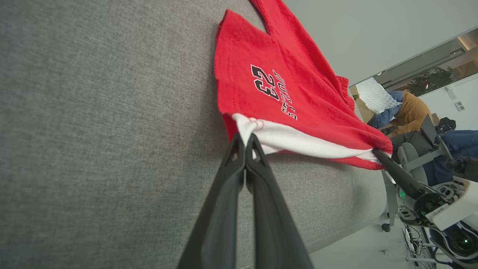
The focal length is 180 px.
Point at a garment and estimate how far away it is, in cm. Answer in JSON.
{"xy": [284, 100], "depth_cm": 18.6}
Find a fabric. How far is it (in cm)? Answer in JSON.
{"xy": [379, 101], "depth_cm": 119.8}
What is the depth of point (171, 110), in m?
0.111
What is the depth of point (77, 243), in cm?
7.0
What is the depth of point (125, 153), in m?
0.090
